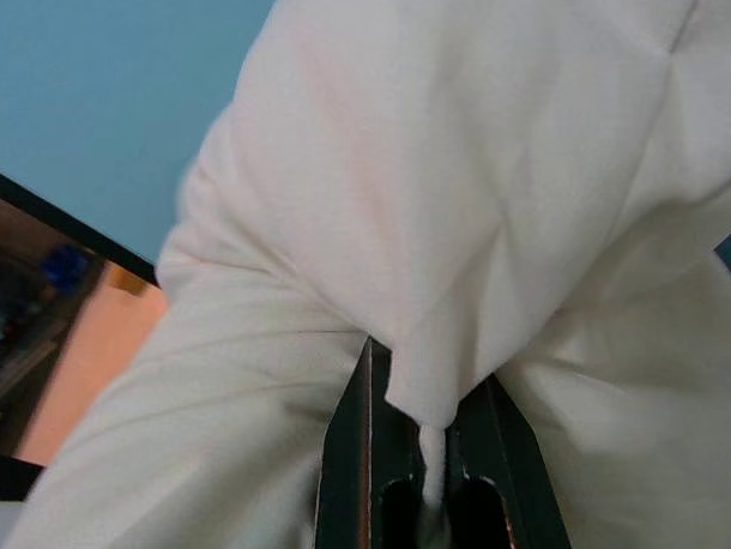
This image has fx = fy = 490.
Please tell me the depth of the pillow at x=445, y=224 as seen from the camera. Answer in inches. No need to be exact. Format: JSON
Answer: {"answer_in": 3}
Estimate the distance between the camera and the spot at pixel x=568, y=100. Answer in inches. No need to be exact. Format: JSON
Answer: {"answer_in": 3}
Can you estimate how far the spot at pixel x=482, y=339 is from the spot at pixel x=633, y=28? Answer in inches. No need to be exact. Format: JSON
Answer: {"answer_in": 2}
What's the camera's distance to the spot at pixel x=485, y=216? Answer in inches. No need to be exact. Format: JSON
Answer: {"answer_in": 3}
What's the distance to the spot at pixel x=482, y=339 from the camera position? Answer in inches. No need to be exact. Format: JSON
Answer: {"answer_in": 3}
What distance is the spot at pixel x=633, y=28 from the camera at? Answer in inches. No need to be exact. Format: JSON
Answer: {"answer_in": 3}
